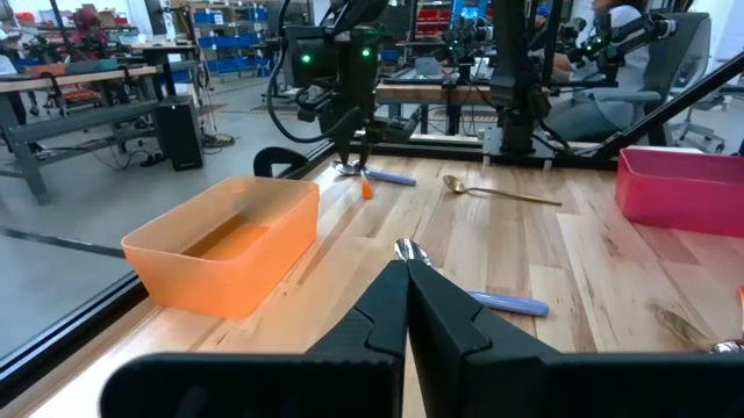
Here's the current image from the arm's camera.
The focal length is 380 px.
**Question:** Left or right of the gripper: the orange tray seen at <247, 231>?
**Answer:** Left.

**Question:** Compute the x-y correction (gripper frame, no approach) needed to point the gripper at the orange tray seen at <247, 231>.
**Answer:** Left by 17.4 cm, then down by 13.2 cm.

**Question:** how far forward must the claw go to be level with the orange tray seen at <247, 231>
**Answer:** 34.7 cm.

